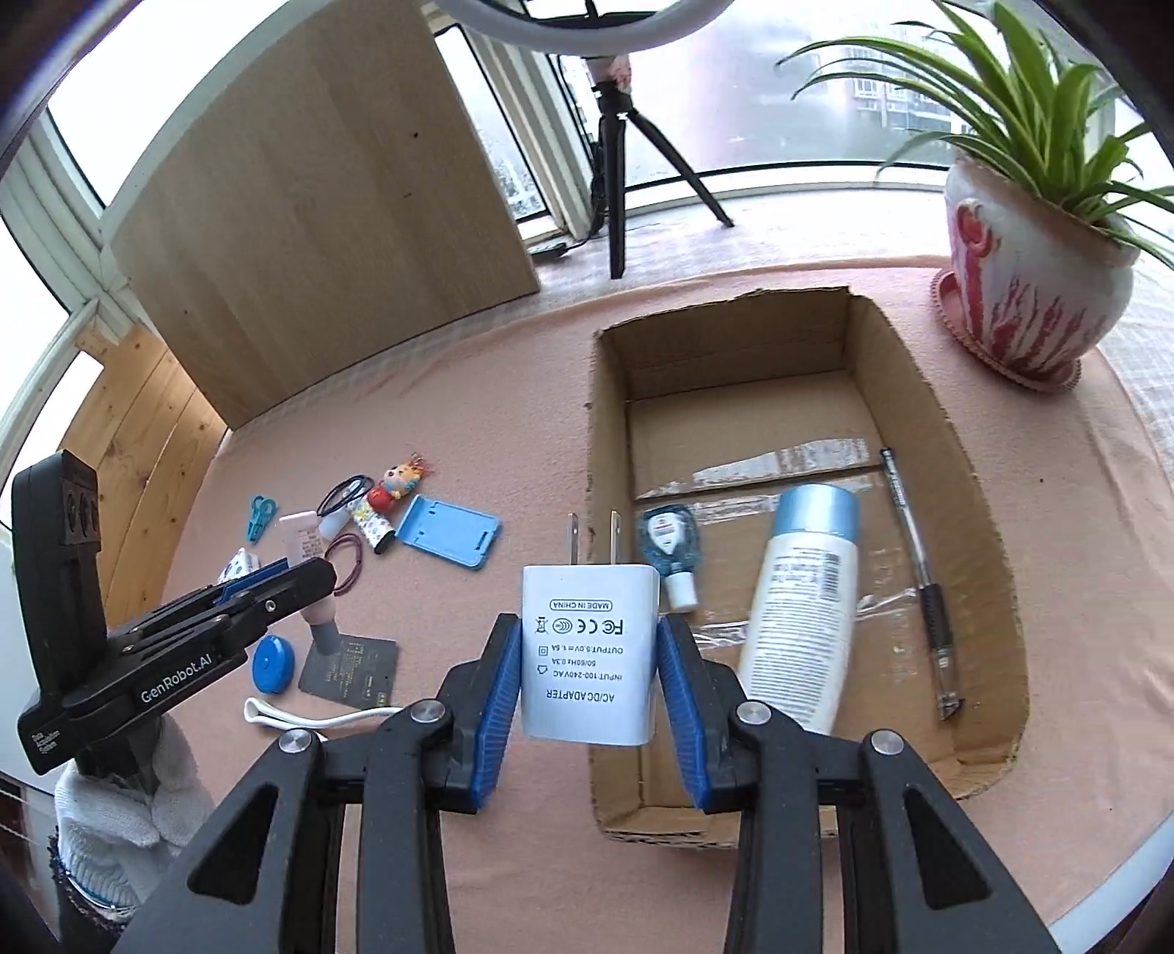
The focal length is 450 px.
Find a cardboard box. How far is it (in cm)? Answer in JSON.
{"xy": [719, 405], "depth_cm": 27.5}
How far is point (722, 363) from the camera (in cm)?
26.8
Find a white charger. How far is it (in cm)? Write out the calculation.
Location: (588, 617)
Edges: (521, 625), (655, 629)
Size in the image = √((655 - 521)² + (629 - 625)²) = 134 px
Actual size ≈ 3.4 cm
Distance = focal length · actual size / size in the image = 450 · 3.4 / 134 = 11.4 cm
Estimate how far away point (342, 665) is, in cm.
27.4
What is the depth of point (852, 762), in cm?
6.4
